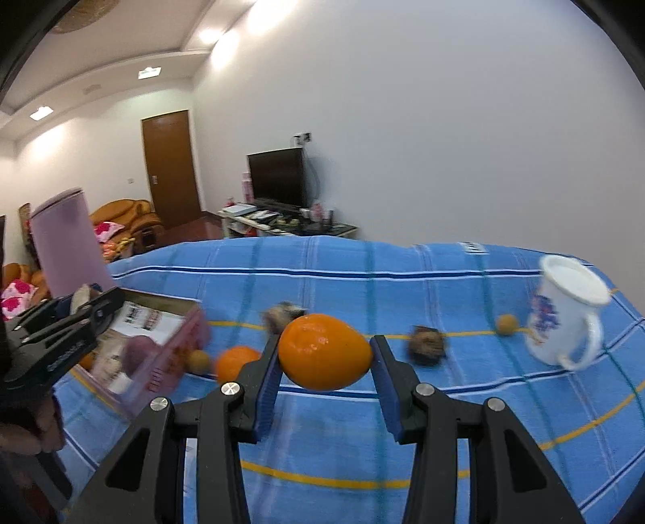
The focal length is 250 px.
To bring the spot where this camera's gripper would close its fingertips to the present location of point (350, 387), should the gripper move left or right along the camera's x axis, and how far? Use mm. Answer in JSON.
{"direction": "right", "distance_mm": 21}

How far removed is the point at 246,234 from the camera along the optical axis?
208.1 cm

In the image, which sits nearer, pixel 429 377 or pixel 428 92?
pixel 429 377

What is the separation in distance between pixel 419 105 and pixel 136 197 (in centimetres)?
414.1

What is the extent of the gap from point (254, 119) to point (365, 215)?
1.532m

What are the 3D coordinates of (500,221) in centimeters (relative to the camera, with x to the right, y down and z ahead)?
(81.0, -26.1, 92.0)

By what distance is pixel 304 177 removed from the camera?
163.7cm

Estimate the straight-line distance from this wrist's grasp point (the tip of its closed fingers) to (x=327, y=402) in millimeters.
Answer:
91

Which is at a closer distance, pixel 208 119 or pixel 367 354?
pixel 367 354

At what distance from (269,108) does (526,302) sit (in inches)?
89.66

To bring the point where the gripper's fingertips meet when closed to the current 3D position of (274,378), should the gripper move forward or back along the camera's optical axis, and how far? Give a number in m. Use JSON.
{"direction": "back", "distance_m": 0.035}

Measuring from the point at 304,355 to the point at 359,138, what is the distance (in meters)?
1.507

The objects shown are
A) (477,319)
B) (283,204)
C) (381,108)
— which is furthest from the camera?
(283,204)

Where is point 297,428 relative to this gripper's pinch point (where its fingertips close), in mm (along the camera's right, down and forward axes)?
(-23, 81, 38)

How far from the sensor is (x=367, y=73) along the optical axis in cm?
105.9

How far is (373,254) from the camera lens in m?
0.315

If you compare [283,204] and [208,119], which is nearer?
[283,204]

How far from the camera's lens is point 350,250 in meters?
0.321

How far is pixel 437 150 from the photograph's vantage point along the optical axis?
101.5 centimetres

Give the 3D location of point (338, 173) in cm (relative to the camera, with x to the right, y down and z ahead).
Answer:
(8.7, -68.7, 153.9)

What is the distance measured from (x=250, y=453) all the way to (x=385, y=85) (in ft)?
5.009

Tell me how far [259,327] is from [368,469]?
0.639ft

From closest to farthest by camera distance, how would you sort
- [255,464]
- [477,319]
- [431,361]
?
1. [255,464]
2. [431,361]
3. [477,319]

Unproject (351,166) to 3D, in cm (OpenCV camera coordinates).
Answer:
(16.5, -69.5, 143.7)

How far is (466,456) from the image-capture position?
125 millimetres

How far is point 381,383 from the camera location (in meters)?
0.093

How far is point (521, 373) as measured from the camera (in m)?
0.179
